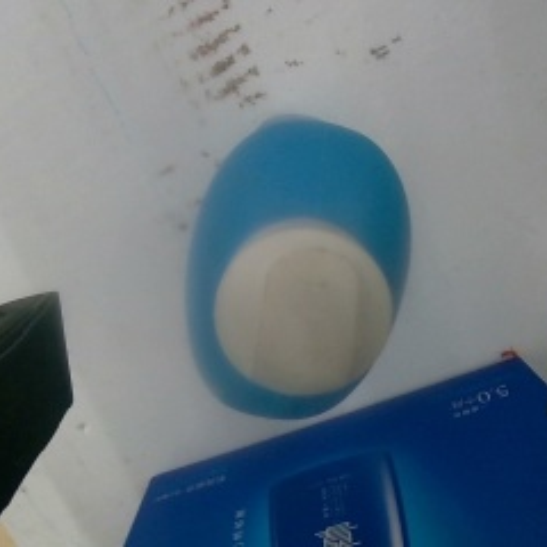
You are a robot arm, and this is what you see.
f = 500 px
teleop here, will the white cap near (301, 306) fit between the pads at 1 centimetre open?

no

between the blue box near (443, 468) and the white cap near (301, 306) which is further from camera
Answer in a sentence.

The more distant is the blue box.

